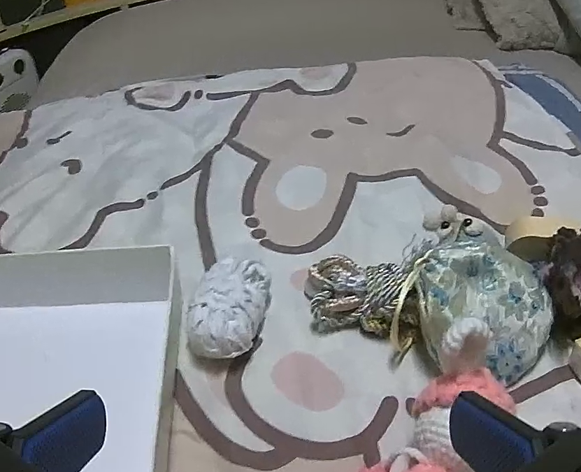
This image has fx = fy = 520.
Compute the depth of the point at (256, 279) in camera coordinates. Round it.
Maybe 36cm.
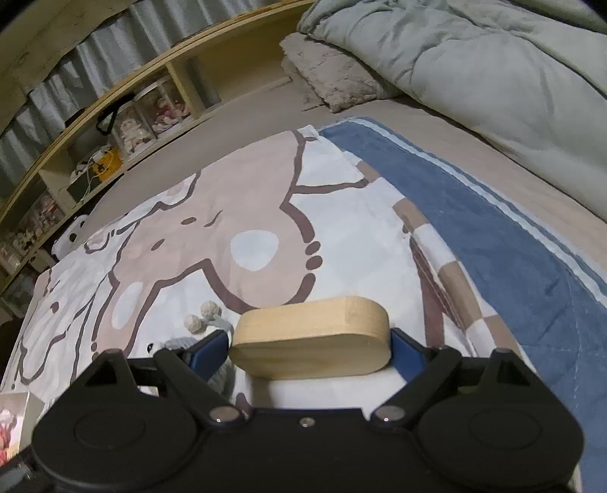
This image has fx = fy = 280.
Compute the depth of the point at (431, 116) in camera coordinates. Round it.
Maybe 38cm.
